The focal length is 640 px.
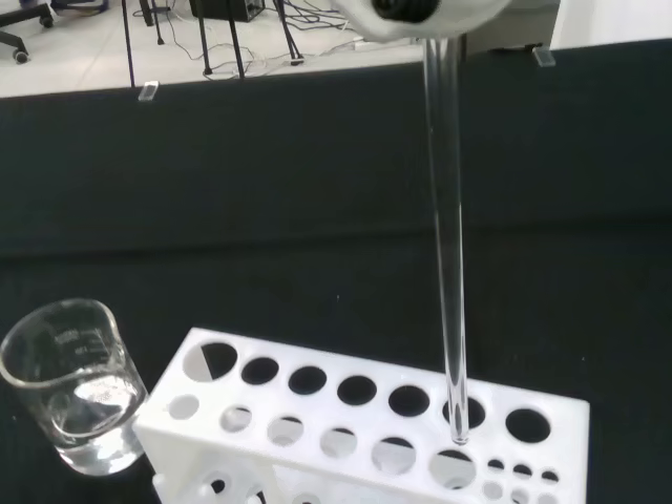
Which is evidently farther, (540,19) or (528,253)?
(540,19)

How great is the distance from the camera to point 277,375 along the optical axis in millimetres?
355

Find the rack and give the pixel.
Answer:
(316, 411)

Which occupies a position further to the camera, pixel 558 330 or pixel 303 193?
pixel 303 193

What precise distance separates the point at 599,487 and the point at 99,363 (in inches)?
12.90

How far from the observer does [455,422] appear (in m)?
0.313

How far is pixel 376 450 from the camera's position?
0.323m

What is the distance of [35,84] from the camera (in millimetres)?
2558

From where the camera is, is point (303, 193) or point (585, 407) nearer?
point (585, 407)

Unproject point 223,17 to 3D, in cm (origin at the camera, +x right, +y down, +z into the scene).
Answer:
(-49.7, -101.4, 277.3)

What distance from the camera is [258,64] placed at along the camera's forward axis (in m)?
2.522

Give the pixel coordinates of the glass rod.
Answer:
(448,232)

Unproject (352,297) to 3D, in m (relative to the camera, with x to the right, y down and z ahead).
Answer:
(0.011, 0.036, 0.516)

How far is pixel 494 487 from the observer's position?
296 mm

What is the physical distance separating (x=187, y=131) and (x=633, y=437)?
548mm

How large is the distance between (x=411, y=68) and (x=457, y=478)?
597 millimetres

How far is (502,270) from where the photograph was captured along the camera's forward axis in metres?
0.524

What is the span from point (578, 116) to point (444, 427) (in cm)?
47.6

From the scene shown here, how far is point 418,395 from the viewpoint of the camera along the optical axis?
34.5 cm
